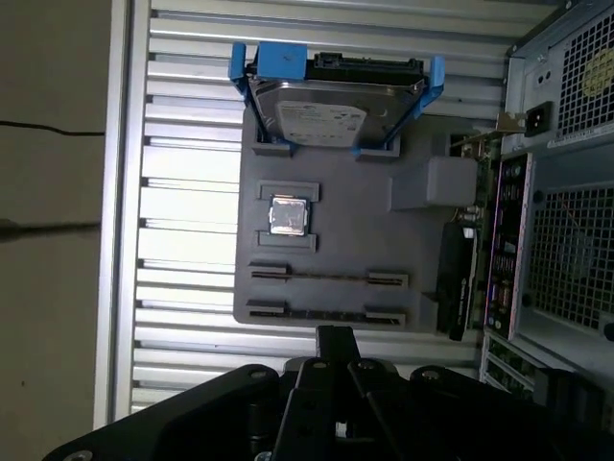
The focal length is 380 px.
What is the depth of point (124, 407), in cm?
37.0
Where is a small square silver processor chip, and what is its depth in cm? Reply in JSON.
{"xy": [289, 213], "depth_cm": 34.3}
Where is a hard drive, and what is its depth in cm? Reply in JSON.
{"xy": [331, 100], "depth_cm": 22.6}
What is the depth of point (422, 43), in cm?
35.6
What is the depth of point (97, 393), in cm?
36.6
